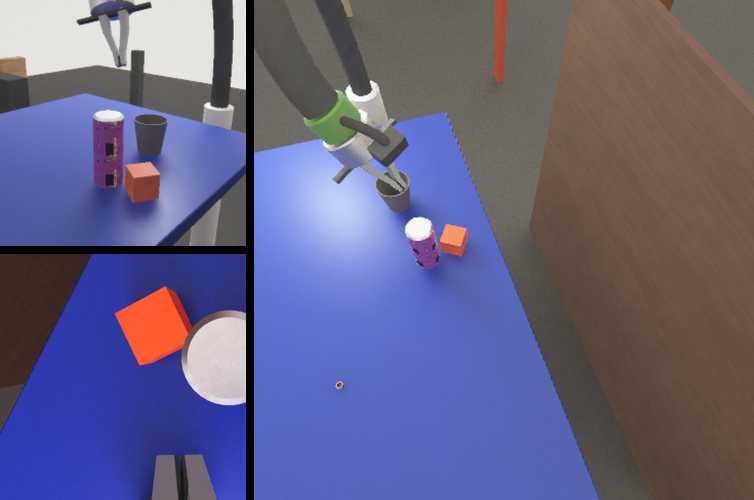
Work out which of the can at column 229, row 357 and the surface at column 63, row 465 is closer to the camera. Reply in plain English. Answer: That's the can at column 229, row 357.
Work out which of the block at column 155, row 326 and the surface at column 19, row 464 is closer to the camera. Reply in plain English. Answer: That's the block at column 155, row 326.
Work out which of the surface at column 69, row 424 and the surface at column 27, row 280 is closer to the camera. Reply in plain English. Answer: That's the surface at column 69, row 424.
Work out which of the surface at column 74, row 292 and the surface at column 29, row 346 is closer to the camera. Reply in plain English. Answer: That's the surface at column 74, row 292.
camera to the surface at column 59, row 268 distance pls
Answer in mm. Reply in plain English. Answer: I'd estimate 1065mm.
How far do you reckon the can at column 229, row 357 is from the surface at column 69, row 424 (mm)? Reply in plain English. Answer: Around 221mm, point to point.
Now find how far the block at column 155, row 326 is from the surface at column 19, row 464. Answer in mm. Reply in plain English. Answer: Around 210mm, point to point.
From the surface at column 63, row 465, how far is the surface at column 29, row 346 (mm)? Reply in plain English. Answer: It's about 805mm.
